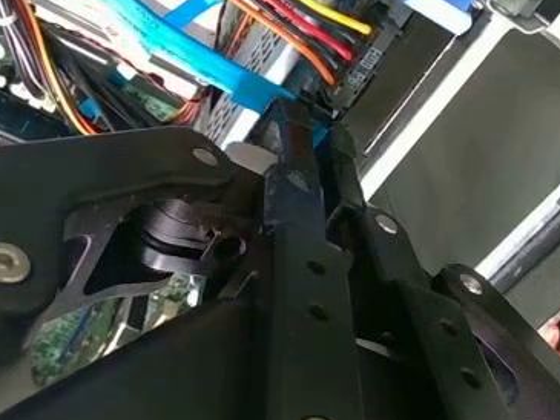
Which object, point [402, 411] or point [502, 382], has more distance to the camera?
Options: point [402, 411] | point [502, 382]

point [502, 382]

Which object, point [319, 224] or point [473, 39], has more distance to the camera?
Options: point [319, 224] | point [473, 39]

point [473, 39]

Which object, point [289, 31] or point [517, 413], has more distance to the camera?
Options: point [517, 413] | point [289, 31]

point [289, 31]

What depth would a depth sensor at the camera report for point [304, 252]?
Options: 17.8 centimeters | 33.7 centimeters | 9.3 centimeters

9.3 centimeters

